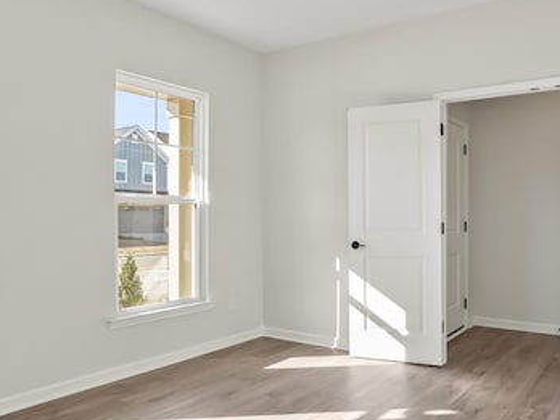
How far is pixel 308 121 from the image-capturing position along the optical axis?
506 cm

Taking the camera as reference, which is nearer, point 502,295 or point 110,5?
point 110,5

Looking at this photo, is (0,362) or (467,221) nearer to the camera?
(0,362)

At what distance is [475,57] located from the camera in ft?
13.2

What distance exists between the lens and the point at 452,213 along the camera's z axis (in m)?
5.10

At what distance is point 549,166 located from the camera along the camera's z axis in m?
5.08

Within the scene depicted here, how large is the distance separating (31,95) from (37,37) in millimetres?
396

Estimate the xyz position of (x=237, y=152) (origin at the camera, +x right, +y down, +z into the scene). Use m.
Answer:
(-0.40, -0.56, 5.11)

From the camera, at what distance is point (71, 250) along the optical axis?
148 inches

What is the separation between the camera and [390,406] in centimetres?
325

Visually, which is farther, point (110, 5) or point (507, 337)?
point (507, 337)

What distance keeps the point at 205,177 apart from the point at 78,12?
164 centimetres

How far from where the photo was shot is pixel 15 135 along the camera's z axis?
348 centimetres

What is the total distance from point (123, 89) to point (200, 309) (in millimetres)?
1974

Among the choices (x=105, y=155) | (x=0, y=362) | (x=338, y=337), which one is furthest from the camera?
(x=338, y=337)

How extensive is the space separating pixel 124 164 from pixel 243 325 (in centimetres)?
198

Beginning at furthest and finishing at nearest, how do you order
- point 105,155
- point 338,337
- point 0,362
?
point 338,337, point 105,155, point 0,362

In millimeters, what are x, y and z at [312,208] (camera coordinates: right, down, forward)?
(340, -10, 5009)

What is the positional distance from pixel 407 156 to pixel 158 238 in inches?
88.4

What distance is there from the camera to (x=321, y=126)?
497cm

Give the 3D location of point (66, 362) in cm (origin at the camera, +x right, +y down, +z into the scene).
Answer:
(-148, 108, 370)

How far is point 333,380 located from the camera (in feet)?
12.6

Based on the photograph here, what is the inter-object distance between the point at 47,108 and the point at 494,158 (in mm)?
4305
